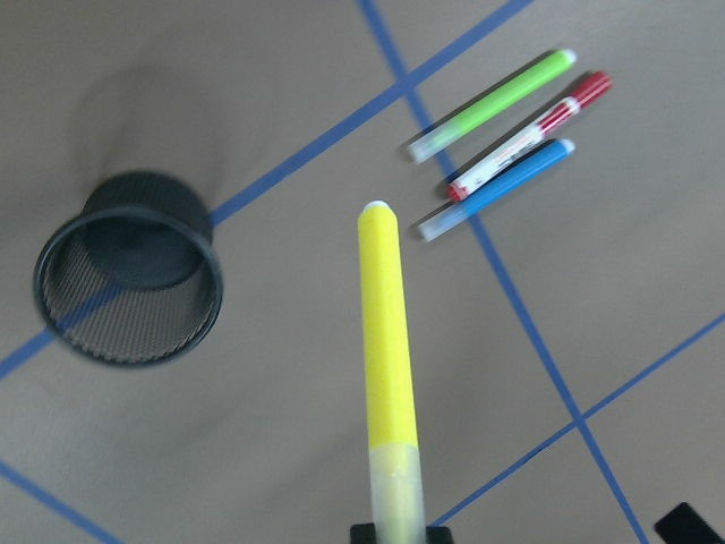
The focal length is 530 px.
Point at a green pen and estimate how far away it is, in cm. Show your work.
Pixel: (560, 61)
Edge pixels: (412, 156), (573, 52)
Apparent size = sqrt((573 - 412)^2 + (156 - 52)^2) = 192 px
Real size ≈ 14.8 cm
Distance = focal length * real size / apparent size = 530 * 14.8 / 192 = 40.9 cm
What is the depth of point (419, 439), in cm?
49.9
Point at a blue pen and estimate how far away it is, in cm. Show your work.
Pixel: (555, 150)
Edge pixels: (420, 233), (570, 141)
Apparent size = sqrt((570 - 420)^2 + (233 - 141)^2) = 176 px
Real size ≈ 14.5 cm
Distance = focal length * real size / apparent size = 530 * 14.5 / 176 = 43.7 cm
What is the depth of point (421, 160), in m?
0.400
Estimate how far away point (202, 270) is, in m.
0.369
